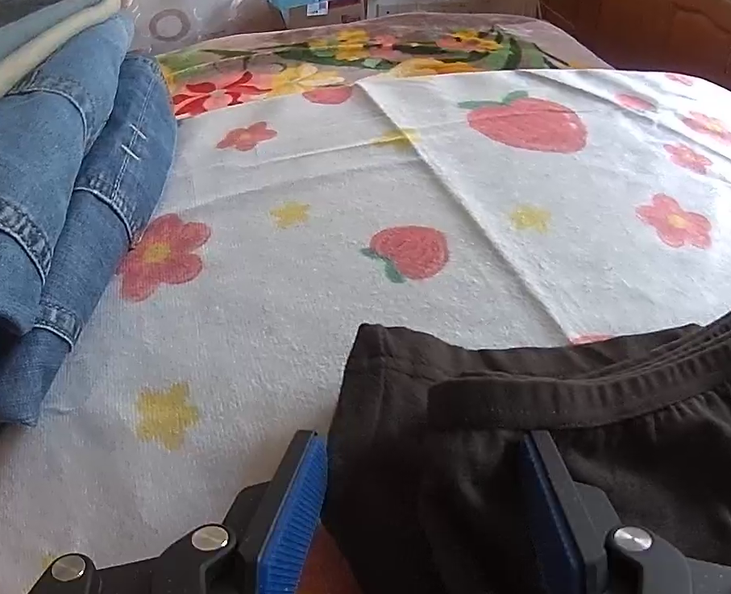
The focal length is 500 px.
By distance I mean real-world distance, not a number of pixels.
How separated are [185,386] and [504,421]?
0.116 metres

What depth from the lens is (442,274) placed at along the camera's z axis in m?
0.210

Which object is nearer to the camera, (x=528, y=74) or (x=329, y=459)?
(x=329, y=459)

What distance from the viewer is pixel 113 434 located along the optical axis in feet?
0.542

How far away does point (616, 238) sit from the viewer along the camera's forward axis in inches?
8.66

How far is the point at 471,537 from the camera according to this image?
0.117m

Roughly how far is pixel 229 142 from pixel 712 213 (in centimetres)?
29.0

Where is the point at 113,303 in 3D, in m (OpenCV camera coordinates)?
(-0.116, 0.001, 0.210)

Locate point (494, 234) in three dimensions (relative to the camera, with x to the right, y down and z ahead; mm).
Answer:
(59, -29, 225)

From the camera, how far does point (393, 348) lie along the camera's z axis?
156mm

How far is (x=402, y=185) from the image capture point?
0.832ft

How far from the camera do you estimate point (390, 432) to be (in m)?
0.139

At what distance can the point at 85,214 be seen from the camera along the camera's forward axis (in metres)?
0.194

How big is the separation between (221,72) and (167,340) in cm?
107.3

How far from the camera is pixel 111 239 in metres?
0.210

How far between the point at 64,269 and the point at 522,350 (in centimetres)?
18.1

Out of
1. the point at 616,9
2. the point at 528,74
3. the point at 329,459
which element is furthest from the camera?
the point at 616,9

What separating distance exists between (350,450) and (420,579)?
1.64 inches

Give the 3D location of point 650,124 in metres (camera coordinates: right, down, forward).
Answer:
(0.195, -0.125, 0.295)

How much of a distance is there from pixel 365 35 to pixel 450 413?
1270 millimetres

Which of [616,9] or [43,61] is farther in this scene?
[616,9]

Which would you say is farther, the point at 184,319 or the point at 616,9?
the point at 616,9

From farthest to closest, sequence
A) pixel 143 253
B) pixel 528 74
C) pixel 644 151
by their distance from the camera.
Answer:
1. pixel 528 74
2. pixel 644 151
3. pixel 143 253
